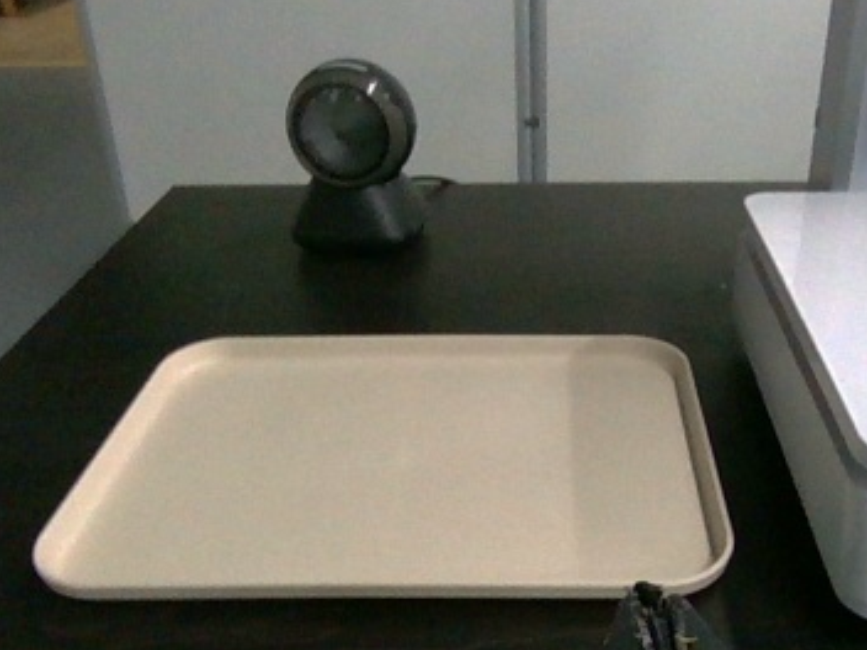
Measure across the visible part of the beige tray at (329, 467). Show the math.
True size ≈ 30.3 cm
Endpoints: (89, 467), (713, 467)
Size in the image = 713 - 89 = 624 px
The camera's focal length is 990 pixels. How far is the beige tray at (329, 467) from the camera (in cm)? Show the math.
Distance from the camera = focal length * true size / size in the image = 990 * 30.3 / 624 = 48.1 cm
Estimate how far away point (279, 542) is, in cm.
44.7
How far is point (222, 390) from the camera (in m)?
0.563
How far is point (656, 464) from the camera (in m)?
0.494
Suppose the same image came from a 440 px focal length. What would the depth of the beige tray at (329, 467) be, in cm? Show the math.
Distance from the camera = focal length * true size / size in the image = 440 * 30.3 / 624 = 21.4 cm
